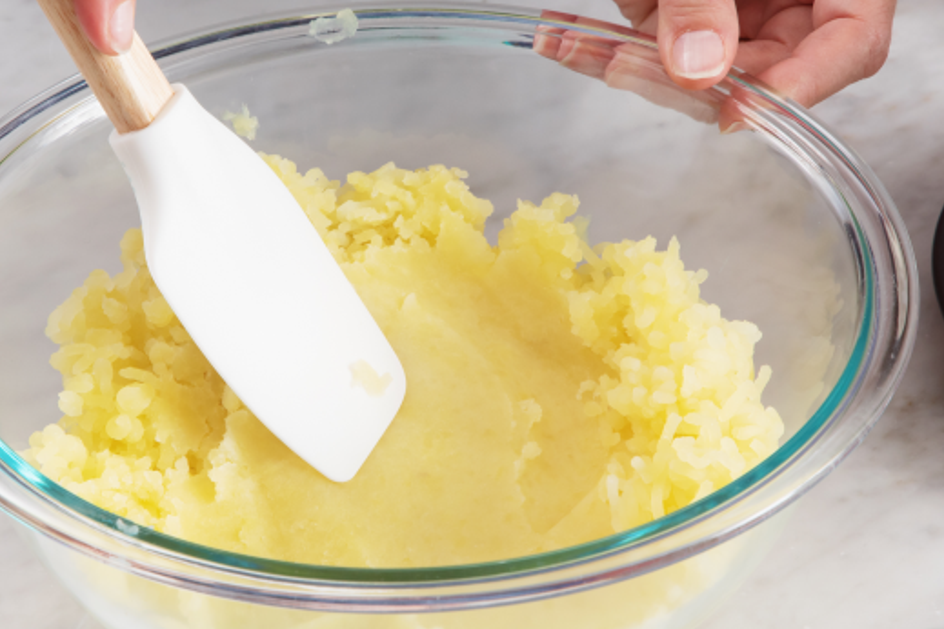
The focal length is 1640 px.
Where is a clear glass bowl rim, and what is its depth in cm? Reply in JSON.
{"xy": [393, 584], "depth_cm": 34.1}
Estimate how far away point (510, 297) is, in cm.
48.1
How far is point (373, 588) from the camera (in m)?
0.34
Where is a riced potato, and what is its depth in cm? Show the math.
Position in the image: (479, 408)
Endpoints: (31, 440), (763, 369)
Size in the image = √((763 - 31)² + (440 - 369)²) = 735 px
Real size ≈ 19.8 cm
Depth = focal length · real size / size in the image = 1640 · 19.8 / 735 = 44.2 cm
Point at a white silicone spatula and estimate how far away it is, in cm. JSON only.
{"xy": [228, 239], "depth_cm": 42.4}
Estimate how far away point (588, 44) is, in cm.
47.6
